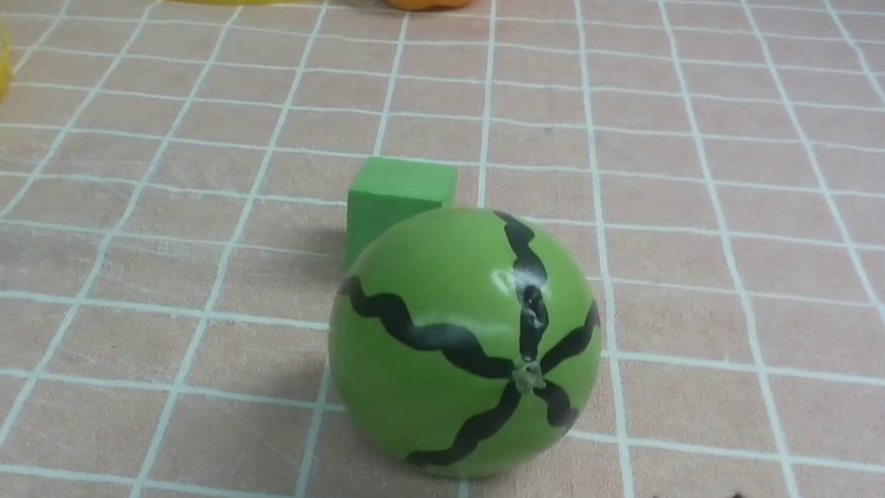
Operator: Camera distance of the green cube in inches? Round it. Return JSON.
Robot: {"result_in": 13}
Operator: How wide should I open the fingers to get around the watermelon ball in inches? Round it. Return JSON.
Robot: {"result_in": 3}
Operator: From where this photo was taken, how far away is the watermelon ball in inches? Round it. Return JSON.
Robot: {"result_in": 9}
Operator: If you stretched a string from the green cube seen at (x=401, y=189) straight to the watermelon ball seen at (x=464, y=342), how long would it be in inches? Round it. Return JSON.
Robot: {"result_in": 4}
